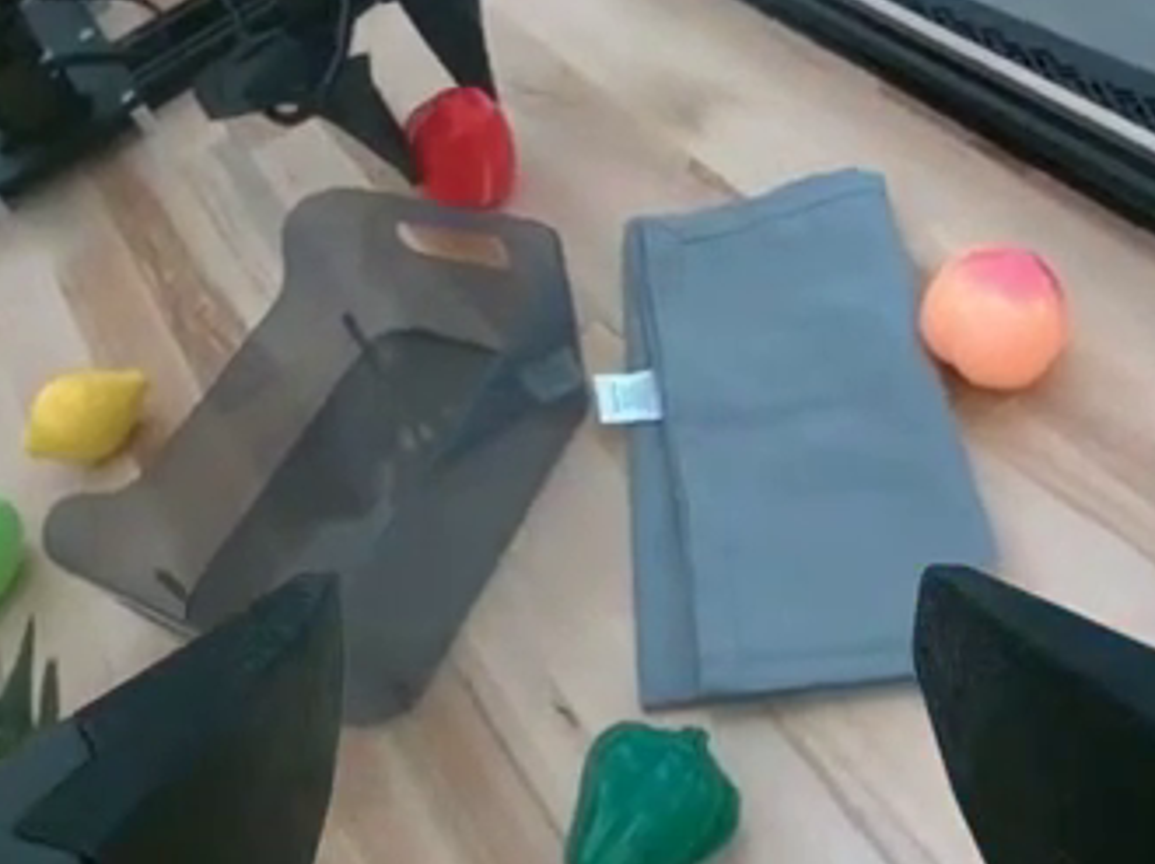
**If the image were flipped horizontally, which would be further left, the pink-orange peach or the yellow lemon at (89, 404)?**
the pink-orange peach

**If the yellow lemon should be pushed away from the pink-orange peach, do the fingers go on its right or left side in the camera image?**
right

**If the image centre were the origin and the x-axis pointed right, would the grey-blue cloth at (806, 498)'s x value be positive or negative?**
positive

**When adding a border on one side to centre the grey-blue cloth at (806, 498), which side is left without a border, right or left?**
left

